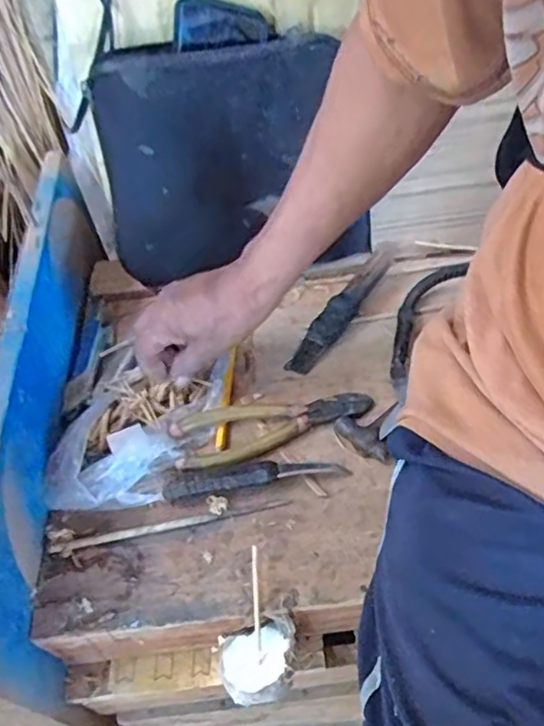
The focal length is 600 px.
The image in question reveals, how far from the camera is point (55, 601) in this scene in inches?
16.85

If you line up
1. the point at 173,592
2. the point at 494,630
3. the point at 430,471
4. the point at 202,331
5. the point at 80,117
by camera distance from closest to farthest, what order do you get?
the point at 494,630 < the point at 430,471 < the point at 173,592 < the point at 202,331 < the point at 80,117

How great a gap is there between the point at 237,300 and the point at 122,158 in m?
0.186

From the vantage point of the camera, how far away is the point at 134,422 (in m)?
0.510

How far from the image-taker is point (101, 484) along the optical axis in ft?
1.535

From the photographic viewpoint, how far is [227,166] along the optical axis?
1.886 ft

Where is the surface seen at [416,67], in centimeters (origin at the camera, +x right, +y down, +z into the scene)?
(8.1, -15.6, 35.2)

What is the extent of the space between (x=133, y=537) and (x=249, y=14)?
463 millimetres

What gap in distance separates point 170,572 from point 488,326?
0.928 ft

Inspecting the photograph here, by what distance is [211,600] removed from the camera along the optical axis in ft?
1.366

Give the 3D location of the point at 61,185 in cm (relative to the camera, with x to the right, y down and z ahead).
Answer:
(-19.9, -16.2, 64.9)

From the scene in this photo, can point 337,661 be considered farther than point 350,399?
No

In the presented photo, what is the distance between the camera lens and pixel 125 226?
609mm

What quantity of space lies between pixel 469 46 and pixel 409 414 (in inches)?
7.85

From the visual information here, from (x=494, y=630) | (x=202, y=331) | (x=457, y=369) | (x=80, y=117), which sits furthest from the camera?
(x=80, y=117)

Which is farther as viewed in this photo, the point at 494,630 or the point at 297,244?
the point at 297,244

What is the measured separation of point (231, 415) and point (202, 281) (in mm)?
111

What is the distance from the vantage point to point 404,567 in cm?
33.5

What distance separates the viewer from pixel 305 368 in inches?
22.10

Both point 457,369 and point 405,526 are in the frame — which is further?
point 457,369

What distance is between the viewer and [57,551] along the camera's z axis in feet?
1.493

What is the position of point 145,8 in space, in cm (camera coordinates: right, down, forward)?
(-10.2, -29.3, 59.1)

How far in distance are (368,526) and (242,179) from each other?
335 mm
